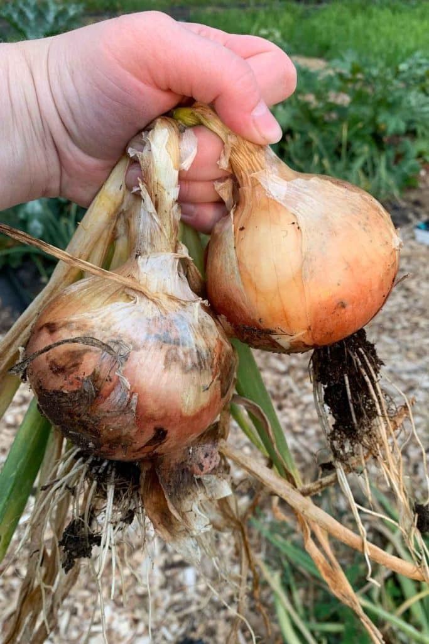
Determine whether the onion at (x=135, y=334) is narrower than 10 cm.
Yes.

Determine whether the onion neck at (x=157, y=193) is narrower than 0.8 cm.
No.

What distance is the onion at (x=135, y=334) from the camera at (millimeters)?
371 mm.

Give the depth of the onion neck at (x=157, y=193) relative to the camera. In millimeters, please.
421 mm.

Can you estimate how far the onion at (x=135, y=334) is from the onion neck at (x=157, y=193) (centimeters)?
8 cm.

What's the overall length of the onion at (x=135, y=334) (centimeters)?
15 cm.

